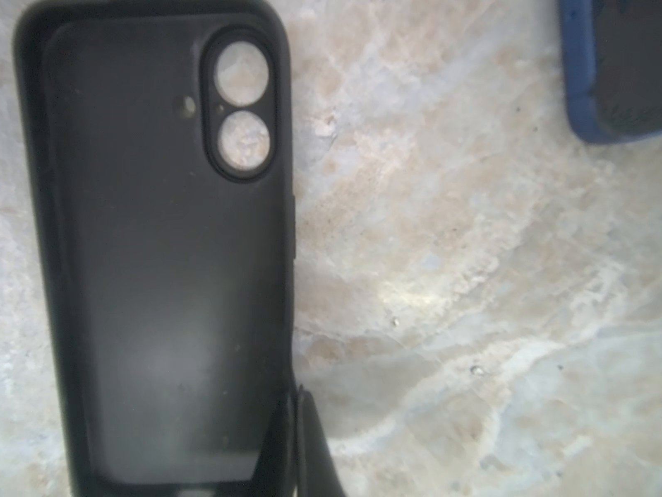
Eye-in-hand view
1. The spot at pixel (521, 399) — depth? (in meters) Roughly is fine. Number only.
0.11
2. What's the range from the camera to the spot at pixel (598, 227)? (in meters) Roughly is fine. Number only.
0.10
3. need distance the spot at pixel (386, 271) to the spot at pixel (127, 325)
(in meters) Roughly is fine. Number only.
0.09
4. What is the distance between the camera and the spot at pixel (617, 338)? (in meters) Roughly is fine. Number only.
0.11
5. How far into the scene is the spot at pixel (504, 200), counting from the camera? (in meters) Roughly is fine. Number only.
0.10
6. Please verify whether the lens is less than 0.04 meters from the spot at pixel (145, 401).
no
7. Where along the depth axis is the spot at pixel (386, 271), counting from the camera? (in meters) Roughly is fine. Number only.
0.10
